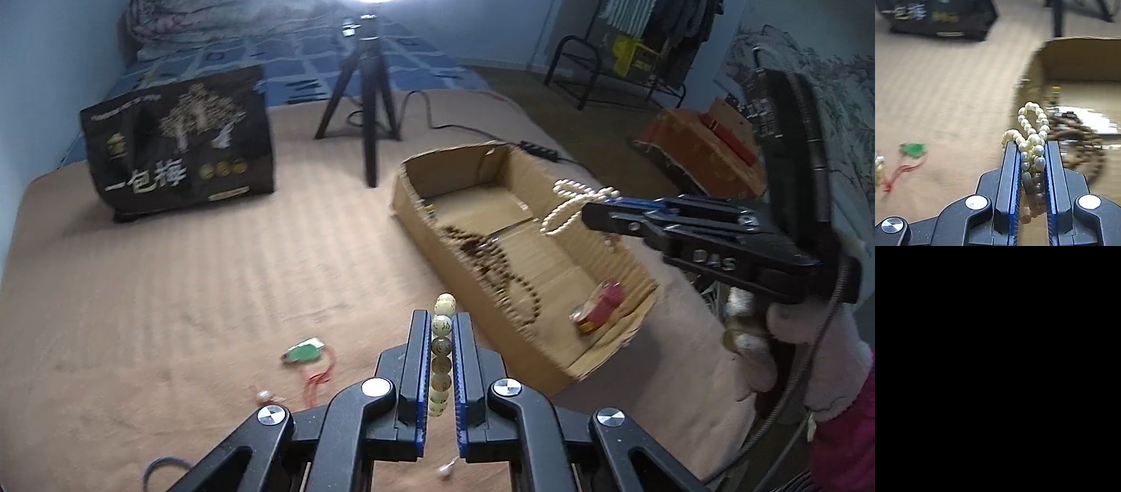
> How far is the surface at <1102, 227> from me, looking through this camera?
A: 13.0 centimeters
B: 7.0 centimeters
C: 24.0 centimeters
D: 44.6 centimeters
B
> Answer this for the image: the surface at <977, 30> closer to the camera than the surface at <879, 212>?
A: No
B: Yes
A
> Now find how far the surface at <879, 212> is from the surface at <921, 142>.
A: 17.5 centimeters
B: 10.2 centimeters
B
